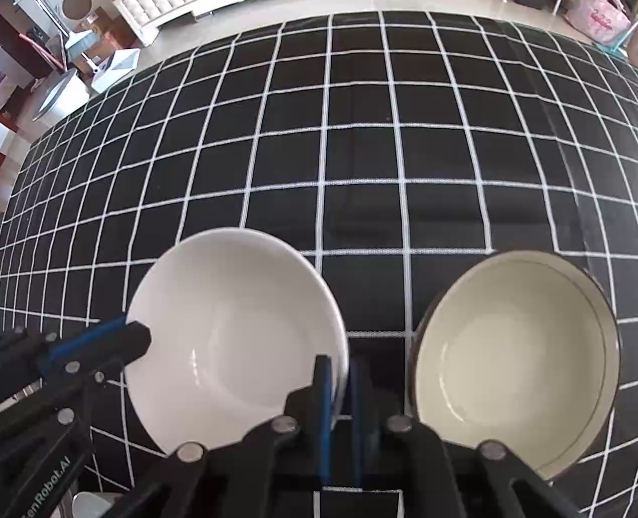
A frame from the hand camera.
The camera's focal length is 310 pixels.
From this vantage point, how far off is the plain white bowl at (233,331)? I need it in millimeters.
Approximately 160 millimetres
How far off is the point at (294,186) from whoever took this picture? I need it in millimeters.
Approximately 197 millimetres
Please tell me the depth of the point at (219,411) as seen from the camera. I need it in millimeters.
Approximately 145 millimetres
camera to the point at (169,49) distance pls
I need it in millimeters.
Approximately 292 millimetres
